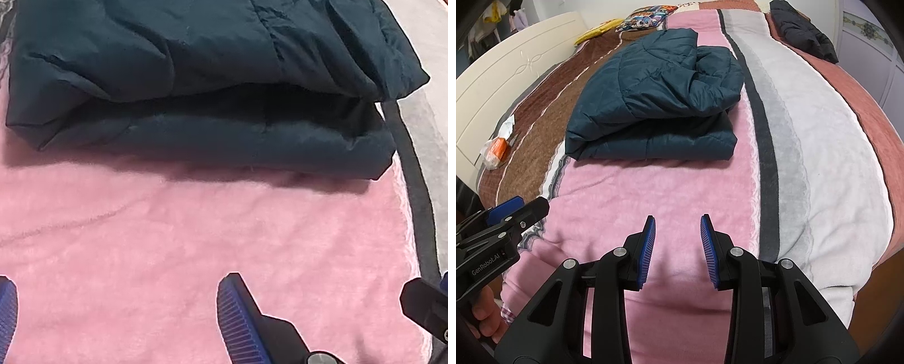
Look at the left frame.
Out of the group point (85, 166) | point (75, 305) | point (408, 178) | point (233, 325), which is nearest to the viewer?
point (233, 325)

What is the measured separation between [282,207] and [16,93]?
182mm

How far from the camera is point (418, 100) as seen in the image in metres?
0.390

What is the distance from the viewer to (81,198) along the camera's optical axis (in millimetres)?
230

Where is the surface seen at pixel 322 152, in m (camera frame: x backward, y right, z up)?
(-0.265, 0.066, 0.019)

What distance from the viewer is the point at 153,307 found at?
0.688ft

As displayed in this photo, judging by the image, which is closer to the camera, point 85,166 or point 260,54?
point 260,54

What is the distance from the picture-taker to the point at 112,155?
251mm

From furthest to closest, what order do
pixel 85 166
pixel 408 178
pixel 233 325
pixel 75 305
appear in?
pixel 408 178
pixel 85 166
pixel 75 305
pixel 233 325

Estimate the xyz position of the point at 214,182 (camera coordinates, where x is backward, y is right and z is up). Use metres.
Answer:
(-0.267, -0.006, 0.000)

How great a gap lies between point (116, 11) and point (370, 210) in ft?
0.719

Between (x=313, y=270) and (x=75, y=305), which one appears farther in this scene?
(x=313, y=270)

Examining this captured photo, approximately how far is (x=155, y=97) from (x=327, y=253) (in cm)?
14.7

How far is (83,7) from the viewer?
20.6 cm

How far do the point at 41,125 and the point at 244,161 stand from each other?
12.5 cm

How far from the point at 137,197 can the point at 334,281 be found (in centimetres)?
13.6

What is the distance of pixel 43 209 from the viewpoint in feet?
0.718

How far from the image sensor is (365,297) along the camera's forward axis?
0.830 feet

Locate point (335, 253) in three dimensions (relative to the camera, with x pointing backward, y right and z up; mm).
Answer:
(-265, 76, -46)

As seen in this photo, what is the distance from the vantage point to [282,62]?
0.218 meters

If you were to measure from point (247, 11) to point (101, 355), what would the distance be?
19.5cm

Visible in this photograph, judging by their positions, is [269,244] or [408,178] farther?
[408,178]

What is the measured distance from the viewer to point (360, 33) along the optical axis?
0.740 feet
